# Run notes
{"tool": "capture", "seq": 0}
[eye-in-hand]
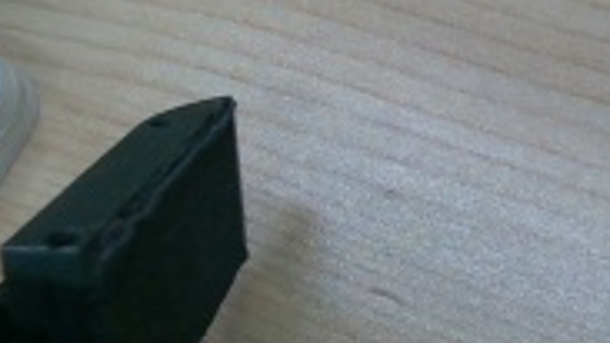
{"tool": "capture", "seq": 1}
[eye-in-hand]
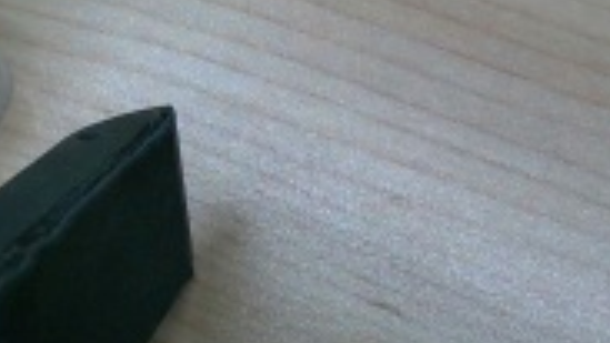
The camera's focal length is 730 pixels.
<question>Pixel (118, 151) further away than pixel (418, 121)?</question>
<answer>No</answer>
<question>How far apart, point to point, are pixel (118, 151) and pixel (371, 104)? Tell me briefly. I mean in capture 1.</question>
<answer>About 0.043 meters.</answer>
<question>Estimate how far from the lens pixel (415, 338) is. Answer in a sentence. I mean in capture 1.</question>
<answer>The depth is 0.096 meters.</answer>
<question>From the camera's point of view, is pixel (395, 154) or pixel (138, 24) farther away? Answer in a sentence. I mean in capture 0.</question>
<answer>It would be pixel (138, 24).</answer>
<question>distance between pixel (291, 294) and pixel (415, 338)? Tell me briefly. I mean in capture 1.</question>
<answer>Just about 0.017 meters.</answer>
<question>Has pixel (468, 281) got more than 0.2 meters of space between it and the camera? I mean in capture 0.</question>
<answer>No</answer>
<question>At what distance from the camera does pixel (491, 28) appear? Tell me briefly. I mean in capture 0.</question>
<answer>Close to 0.115 meters.</answer>
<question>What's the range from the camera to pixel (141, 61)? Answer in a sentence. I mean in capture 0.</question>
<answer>I'd estimate 0.130 meters.</answer>
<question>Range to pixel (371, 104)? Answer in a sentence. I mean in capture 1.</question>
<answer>It's 0.109 meters away.</answer>
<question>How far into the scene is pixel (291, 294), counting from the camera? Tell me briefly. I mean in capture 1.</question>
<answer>Maybe 0.101 meters.</answer>
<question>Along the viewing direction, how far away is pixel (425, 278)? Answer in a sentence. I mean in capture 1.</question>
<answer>That's 0.098 meters.</answer>
